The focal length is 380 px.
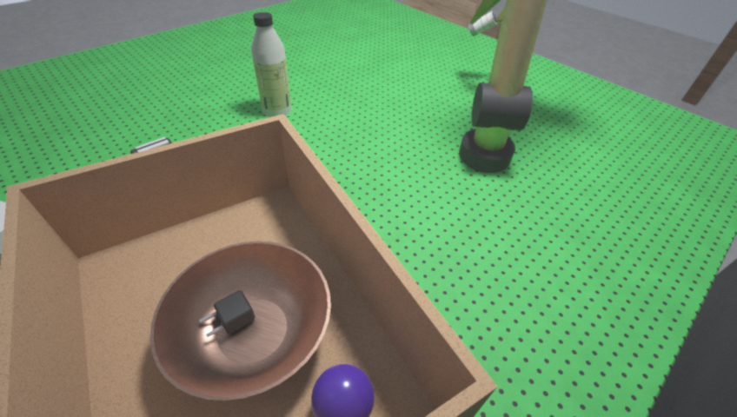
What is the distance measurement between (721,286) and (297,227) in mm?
915

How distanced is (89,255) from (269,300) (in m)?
0.243

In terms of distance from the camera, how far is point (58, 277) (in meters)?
0.394

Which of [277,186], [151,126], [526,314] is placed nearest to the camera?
[526,314]

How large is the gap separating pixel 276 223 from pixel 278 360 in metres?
0.196

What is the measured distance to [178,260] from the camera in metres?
0.472

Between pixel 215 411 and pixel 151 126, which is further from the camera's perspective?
pixel 151 126

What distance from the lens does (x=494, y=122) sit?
0.562 m

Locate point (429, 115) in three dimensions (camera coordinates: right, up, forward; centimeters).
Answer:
(12.0, 18.2, 73.6)

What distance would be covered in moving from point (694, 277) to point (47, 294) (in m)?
0.737

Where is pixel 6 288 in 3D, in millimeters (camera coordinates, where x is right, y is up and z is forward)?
(-294, -65, 306)

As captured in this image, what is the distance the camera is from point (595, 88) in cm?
83.9

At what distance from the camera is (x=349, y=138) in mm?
672

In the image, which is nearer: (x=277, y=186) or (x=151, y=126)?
(x=277, y=186)

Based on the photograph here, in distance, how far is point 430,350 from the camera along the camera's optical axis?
322 mm

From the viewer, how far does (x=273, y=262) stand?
440mm

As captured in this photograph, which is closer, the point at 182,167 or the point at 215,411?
the point at 215,411

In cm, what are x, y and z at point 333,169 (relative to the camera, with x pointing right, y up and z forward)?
(-5.7, 6.3, 61.0)

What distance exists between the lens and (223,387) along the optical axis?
347mm

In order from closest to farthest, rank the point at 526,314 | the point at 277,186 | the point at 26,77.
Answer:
the point at 526,314, the point at 277,186, the point at 26,77

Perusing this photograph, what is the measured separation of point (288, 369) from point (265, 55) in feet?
1.630

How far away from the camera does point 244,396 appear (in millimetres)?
318

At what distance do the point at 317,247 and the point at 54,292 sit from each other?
0.274m
